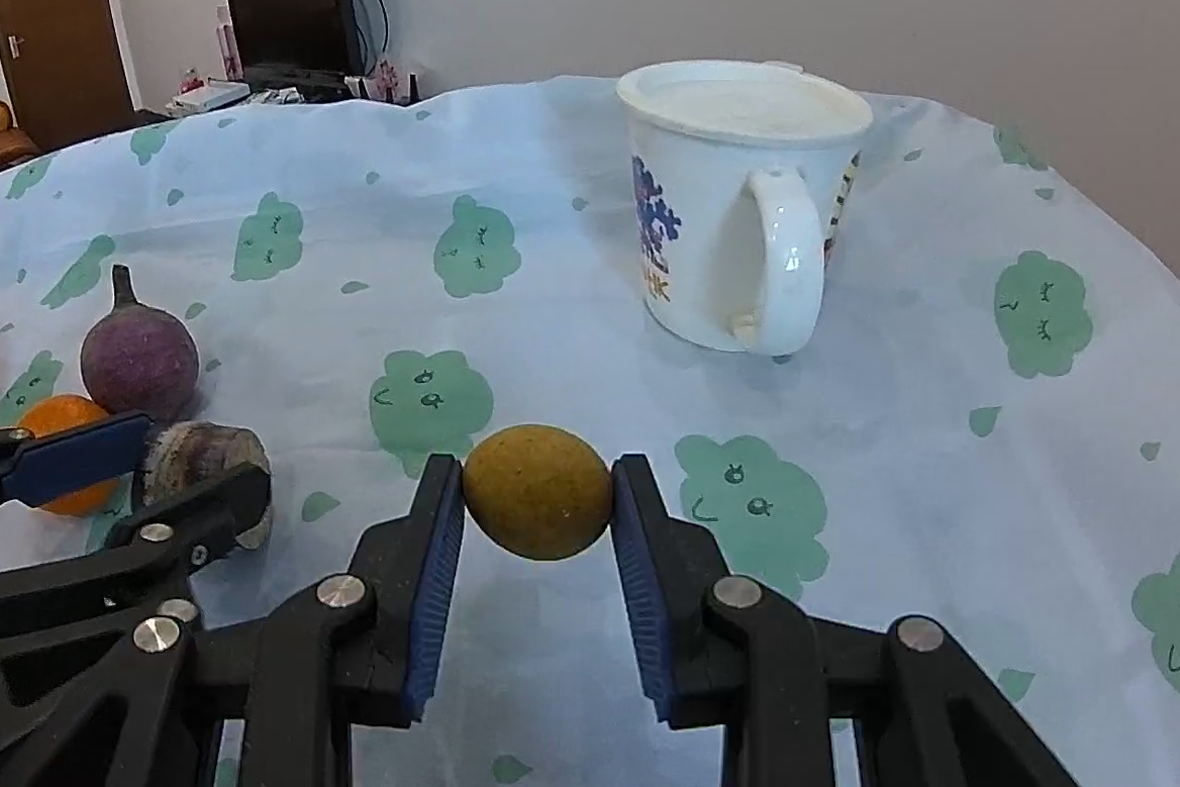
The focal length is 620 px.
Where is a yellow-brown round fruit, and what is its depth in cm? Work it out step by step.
Location: (537, 494)
Endpoints: (537, 425), (537, 560)
Apparent size = 560 − 425 = 135 px
True size ≈ 2.6 cm
Depth = focal length × true size / apparent size = 620 × 2.6 / 135 = 11.9 cm
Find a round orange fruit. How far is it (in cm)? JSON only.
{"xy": [61, 412], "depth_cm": 17.5}
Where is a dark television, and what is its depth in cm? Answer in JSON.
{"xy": [291, 6], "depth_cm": 166.3}
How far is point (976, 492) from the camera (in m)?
0.159
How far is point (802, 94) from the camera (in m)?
0.221
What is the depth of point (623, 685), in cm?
13.4
